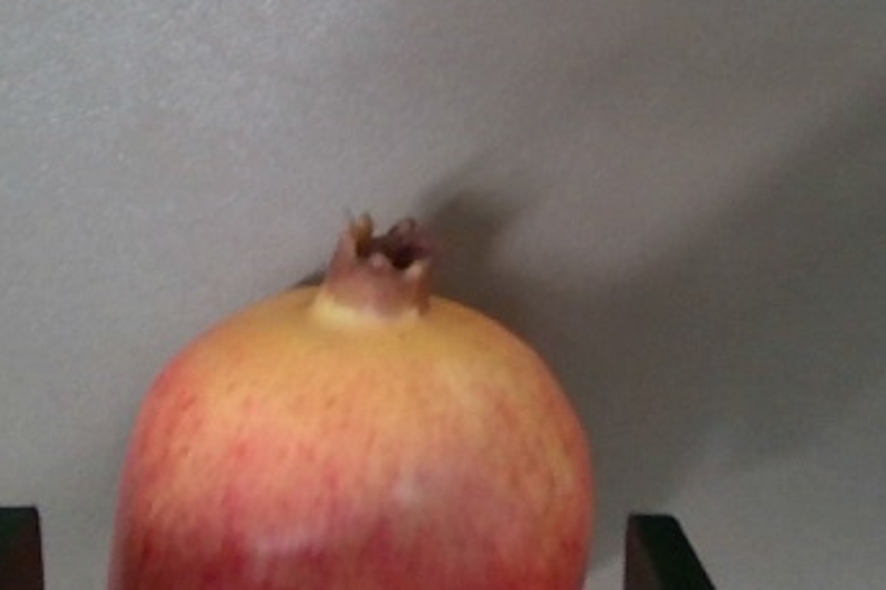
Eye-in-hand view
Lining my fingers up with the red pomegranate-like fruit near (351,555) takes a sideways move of 0.3 centimeters right.
